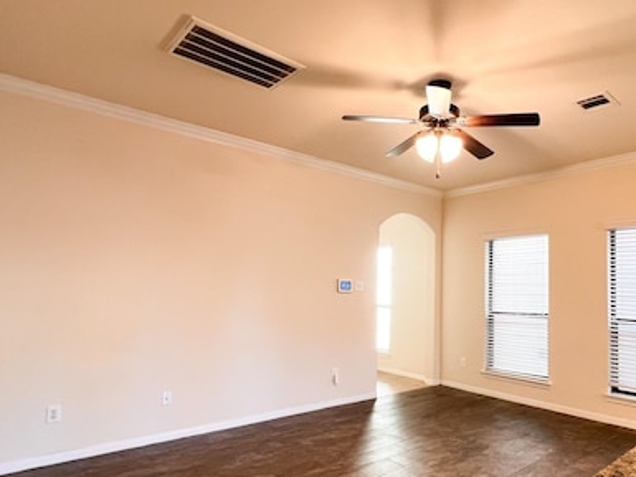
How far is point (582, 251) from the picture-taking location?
4.39 meters

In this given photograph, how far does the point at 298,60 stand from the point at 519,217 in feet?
11.5

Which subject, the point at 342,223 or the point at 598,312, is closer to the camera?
the point at 598,312

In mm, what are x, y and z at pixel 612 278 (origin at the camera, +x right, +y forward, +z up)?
(3124, 4142, -420)

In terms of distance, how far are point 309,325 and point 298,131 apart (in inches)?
81.9

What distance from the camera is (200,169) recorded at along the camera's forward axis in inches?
174

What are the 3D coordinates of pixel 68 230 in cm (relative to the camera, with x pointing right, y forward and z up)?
(-188, 385, 4)

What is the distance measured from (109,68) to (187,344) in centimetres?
230

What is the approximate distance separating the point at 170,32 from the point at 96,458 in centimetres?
319

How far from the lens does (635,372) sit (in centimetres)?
388

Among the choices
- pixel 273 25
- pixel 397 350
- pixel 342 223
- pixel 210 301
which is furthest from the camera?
pixel 397 350

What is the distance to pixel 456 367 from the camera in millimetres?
5781

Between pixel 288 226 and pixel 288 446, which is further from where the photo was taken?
pixel 288 226

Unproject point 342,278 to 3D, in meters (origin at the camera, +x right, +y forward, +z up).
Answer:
(0.34, 5.19, -0.48)

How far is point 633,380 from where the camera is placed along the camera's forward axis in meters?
3.88

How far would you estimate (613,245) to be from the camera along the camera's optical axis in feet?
13.7

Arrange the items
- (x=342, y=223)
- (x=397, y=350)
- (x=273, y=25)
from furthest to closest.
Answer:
(x=397, y=350) > (x=342, y=223) > (x=273, y=25)

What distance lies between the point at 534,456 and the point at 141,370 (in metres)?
3.40

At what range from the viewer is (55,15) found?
283cm

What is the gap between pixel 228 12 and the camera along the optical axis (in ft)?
8.48

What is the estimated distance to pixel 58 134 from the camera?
152 inches

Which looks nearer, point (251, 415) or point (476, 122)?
point (476, 122)

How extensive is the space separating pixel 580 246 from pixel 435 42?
3.15 meters
